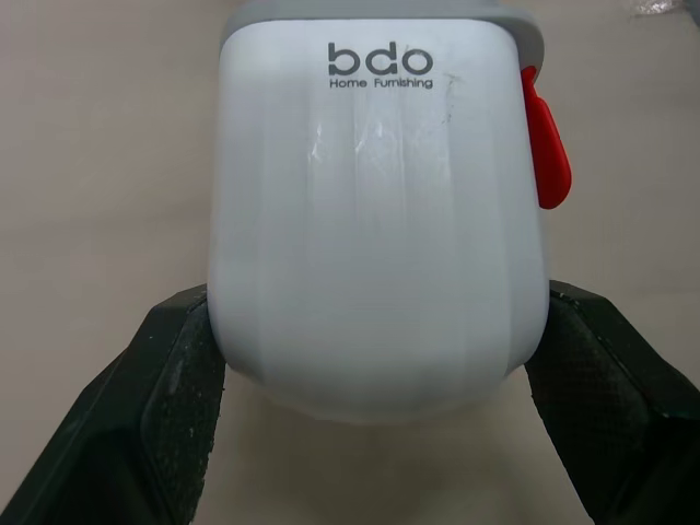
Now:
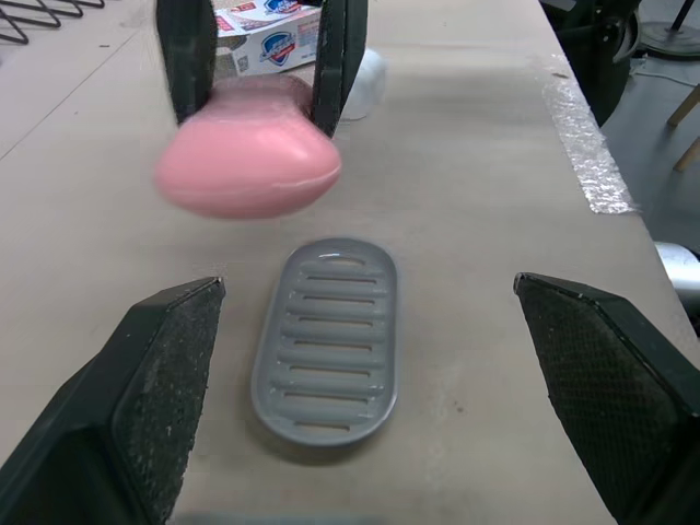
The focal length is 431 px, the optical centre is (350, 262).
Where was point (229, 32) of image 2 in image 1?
out of view
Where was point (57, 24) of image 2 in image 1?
out of view
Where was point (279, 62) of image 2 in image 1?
out of view
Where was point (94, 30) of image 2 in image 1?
out of view
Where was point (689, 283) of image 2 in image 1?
out of view
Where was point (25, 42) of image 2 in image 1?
out of view
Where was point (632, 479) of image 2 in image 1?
on the gripper
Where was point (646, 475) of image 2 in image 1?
on the gripper
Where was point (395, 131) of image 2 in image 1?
out of view
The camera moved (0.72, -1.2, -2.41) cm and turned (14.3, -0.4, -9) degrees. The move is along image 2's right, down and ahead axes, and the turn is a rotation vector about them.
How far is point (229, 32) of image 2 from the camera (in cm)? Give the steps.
Same point in image 1: out of view, so can't triangulate
Estimated depth ~ 30.4 cm
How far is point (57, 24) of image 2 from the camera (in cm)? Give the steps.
Same point in image 1: out of view, so can't triangulate
Estimated depth ~ 42.8 cm
